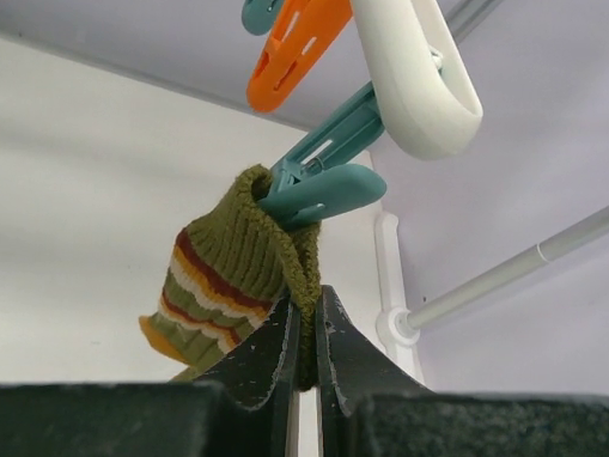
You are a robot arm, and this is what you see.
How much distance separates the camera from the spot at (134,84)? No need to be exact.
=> Its depth is about 62 centimeters.
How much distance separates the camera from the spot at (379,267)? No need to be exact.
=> Its depth is about 70 centimeters.
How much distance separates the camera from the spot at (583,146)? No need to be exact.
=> Its depth is about 50 centimeters.
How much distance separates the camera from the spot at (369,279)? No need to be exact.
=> Its depth is about 68 centimeters.
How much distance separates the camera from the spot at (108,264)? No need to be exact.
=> Its depth is about 49 centimeters.
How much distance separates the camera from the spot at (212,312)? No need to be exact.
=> Its depth is about 17 centimeters.
